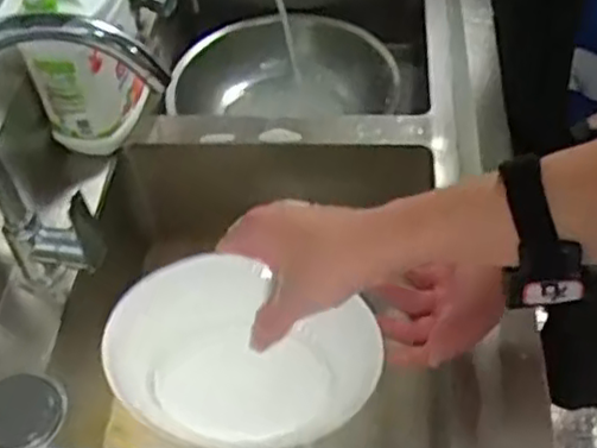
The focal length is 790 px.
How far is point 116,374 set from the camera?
0.579 m

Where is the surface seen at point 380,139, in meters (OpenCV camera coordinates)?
(0.100, -0.103, 0.963)

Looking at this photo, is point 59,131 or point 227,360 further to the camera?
point 59,131

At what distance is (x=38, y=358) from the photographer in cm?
82.6

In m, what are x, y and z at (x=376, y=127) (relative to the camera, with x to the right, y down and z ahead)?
(0.095, -0.117, 0.962)

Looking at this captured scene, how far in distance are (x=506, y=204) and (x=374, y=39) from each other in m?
0.844

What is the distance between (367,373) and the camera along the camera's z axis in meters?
0.578

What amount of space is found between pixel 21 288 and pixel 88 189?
17.7 cm

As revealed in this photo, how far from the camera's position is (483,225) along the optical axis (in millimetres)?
462

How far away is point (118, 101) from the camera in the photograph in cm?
90.8

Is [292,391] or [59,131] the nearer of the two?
[292,391]

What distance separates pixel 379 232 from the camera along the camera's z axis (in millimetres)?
492

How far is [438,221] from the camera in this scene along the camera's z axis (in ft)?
1.549

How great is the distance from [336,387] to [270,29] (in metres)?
0.833

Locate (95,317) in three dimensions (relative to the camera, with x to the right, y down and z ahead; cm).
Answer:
(-23.7, 10.9, 93.7)

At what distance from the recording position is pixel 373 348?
1.867ft

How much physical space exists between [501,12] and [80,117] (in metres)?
0.497

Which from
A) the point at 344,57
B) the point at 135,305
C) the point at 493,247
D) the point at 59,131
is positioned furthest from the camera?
the point at 344,57

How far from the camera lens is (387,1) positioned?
1.327 m

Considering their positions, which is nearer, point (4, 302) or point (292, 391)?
point (292, 391)

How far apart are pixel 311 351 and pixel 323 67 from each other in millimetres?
770

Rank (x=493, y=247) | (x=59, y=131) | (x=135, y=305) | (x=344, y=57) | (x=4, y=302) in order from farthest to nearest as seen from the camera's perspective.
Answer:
(x=344, y=57) > (x=59, y=131) > (x=4, y=302) > (x=135, y=305) > (x=493, y=247)

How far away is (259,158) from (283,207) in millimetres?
688
